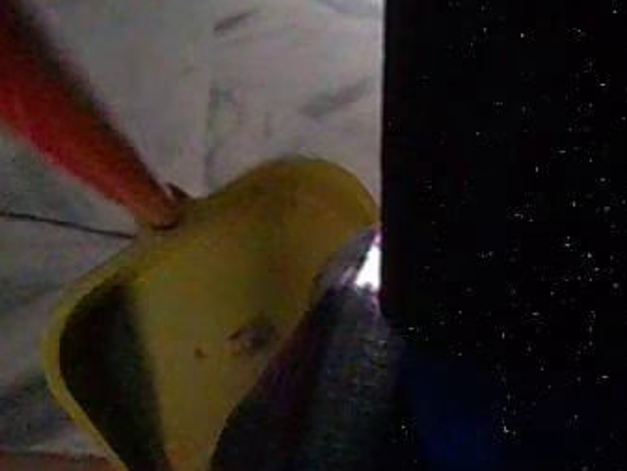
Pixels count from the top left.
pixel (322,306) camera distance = 7 cm.
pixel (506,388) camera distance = 6 cm.
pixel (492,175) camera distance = 5 cm.
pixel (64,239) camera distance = 103 cm.
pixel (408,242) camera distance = 6 cm.
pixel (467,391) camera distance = 6 cm.
